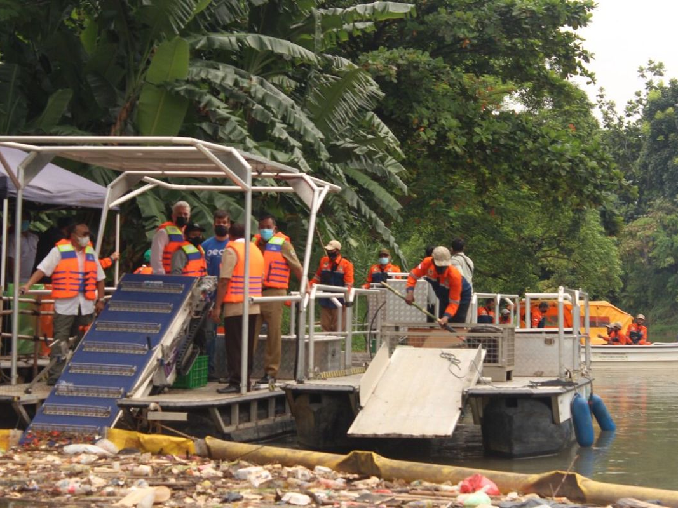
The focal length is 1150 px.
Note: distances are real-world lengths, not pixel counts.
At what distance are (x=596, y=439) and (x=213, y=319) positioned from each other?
541 cm

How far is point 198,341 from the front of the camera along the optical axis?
42.7ft

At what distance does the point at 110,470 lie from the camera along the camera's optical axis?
9.95 metres

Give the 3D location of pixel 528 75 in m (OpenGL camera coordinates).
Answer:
(4.43, 4.17, -26.84)

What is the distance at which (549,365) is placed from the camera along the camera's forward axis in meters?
14.0

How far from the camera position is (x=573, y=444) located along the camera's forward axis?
46.0 feet

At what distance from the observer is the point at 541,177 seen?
81.9 ft

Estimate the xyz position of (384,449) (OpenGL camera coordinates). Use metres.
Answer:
(0.51, -2.20, -12.88)

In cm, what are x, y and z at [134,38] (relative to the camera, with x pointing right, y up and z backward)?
(-328, 346, -1840)

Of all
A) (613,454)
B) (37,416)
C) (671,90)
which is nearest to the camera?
(37,416)

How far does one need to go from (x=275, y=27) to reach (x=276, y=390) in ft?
29.5

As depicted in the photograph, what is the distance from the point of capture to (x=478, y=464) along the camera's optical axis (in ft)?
39.9

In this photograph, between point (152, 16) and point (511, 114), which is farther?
point (511, 114)

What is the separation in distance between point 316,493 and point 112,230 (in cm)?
984

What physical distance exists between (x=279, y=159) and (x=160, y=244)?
4.30m

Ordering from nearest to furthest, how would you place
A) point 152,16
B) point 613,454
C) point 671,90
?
point 613,454 < point 152,16 < point 671,90

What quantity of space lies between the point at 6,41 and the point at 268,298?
9.39 metres

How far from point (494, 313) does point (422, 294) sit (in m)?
2.44

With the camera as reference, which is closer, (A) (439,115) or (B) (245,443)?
(B) (245,443)

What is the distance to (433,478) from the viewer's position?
9548mm

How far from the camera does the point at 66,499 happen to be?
8793 mm

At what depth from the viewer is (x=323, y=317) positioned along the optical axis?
16437 mm

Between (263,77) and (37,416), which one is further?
(263,77)
